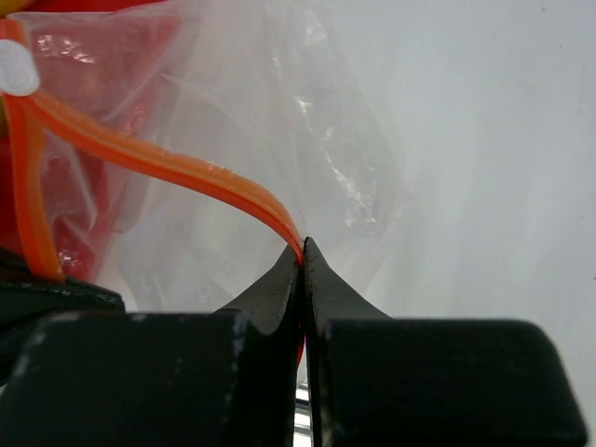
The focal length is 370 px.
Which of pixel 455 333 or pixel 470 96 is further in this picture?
pixel 470 96

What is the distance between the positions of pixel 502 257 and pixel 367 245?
0.539ft

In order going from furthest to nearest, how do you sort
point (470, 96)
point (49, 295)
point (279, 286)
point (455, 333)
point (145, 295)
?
point (470, 96), point (145, 295), point (49, 295), point (279, 286), point (455, 333)

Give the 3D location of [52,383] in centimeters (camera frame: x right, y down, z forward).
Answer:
(-2.4, 1.7, 3.5)

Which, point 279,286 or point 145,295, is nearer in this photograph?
point 279,286

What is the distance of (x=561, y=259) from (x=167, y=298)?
450 millimetres

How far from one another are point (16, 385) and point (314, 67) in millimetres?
410

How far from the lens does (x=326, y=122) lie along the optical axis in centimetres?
39.6

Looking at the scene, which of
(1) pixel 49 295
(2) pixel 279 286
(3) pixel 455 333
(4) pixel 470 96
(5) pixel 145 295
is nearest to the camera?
(3) pixel 455 333

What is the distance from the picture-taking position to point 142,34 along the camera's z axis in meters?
0.377

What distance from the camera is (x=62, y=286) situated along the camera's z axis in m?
0.183

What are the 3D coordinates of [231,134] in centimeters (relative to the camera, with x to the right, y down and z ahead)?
(-7.2, -8.4, 38.4)

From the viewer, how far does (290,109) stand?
15.40 inches

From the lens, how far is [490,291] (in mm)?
406

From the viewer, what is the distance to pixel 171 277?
0.372m

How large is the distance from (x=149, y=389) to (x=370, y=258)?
36.2 centimetres

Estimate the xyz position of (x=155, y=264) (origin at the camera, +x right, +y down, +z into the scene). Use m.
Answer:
(-0.149, 0.051, 0.373)

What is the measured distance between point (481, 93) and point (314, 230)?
0.267 meters

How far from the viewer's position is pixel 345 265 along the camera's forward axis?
38.0 centimetres

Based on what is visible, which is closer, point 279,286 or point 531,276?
point 279,286

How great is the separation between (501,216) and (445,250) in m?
0.084

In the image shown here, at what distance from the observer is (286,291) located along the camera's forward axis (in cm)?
9.6

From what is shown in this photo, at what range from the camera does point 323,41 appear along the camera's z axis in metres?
0.409
